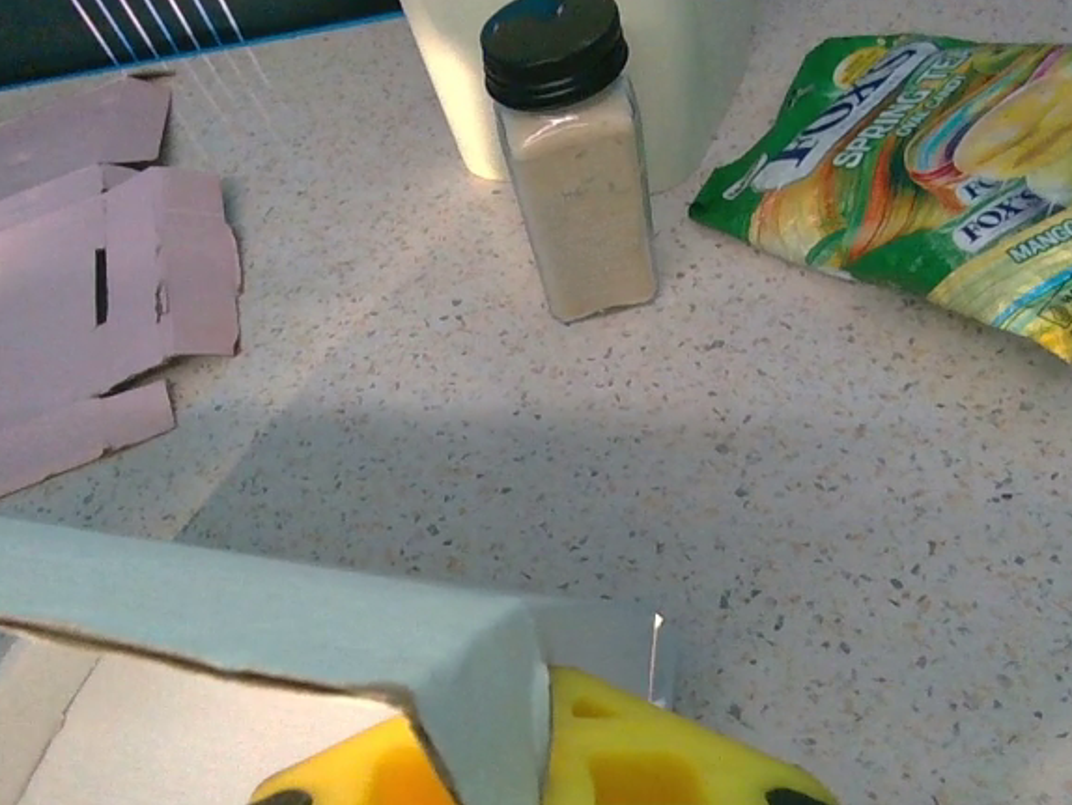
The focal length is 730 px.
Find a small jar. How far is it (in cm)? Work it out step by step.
Location: (555, 51)
Edges: (508, 167), (640, 134)
Span in pixels = sqrt((640 - 508)^2 + (167 - 134)^2) = 136 px
Actual span ≈ 4.1 cm
Distance = focal length * actual span / span in pixels = 730 * 4.1 / 136 = 22.0 cm
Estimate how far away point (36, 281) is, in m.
0.354
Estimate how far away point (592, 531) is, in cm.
23.7
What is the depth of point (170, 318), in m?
0.321
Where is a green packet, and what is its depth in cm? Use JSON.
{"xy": [942, 169], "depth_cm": 23.7}
